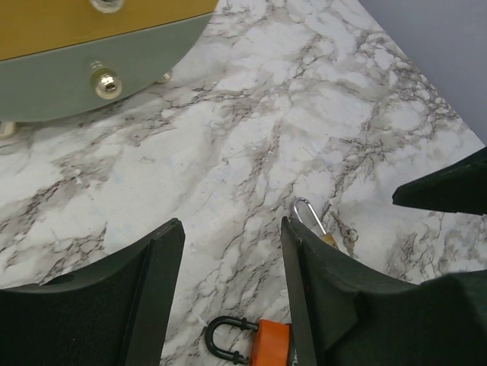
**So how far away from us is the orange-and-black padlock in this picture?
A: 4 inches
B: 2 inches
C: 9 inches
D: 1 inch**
C

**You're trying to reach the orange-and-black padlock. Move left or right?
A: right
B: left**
A

